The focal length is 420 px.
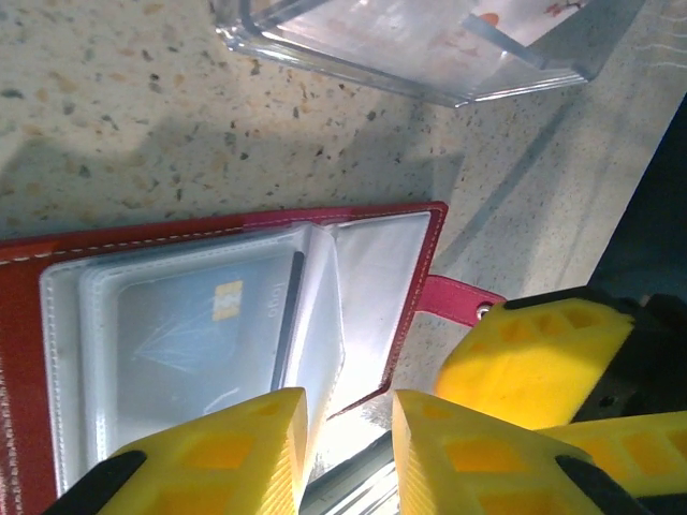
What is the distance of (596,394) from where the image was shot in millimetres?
144

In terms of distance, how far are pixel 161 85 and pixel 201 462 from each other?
73 millimetres

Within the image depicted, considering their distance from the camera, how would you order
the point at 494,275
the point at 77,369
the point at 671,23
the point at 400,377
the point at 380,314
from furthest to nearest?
the point at 671,23
the point at 494,275
the point at 400,377
the point at 380,314
the point at 77,369

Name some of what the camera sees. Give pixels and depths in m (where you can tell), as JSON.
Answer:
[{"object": "clear plastic tiered stand", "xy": [408, 43]}, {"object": "greyish-blue credit card", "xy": [193, 322], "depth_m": 0.103}, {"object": "clear pocket leaf", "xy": [322, 311]}]

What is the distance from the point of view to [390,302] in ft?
0.586

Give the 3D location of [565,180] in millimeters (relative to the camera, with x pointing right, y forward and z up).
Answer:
(164, 307, 56)

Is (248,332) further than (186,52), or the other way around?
(248,332)

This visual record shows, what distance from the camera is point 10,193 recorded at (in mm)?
76

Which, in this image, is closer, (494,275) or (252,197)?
(252,197)

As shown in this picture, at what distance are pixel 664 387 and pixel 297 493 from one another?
0.131 m

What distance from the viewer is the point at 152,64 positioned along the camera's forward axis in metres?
0.083

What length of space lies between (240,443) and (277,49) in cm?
8.7

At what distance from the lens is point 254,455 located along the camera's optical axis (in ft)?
0.206

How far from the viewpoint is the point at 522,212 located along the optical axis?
271 mm

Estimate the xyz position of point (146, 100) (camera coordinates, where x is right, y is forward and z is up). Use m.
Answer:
(-0.040, 0.085, 0.032)

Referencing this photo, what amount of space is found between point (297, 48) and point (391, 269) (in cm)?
9.1

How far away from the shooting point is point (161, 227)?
98 millimetres

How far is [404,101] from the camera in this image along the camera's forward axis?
14.2 cm
